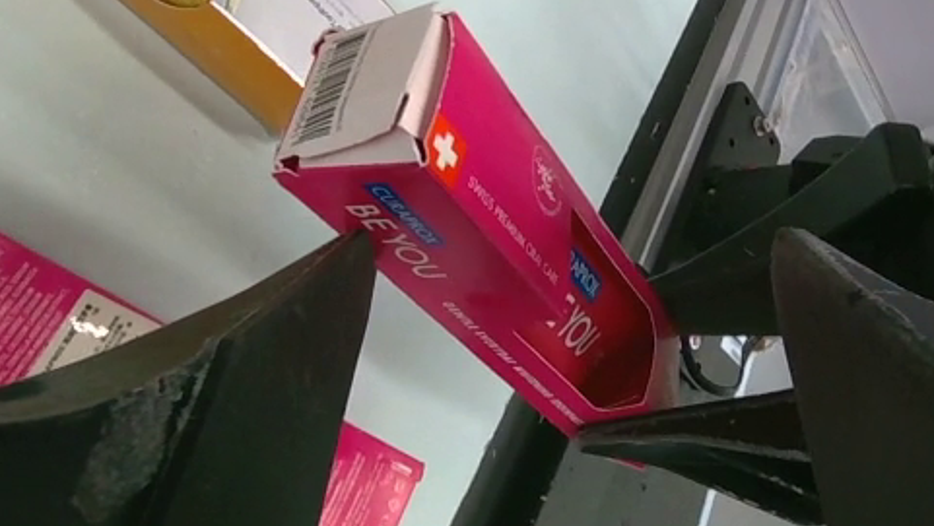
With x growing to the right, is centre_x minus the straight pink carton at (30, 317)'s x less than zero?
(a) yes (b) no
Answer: b
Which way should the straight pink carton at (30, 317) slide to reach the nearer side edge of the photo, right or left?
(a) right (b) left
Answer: b
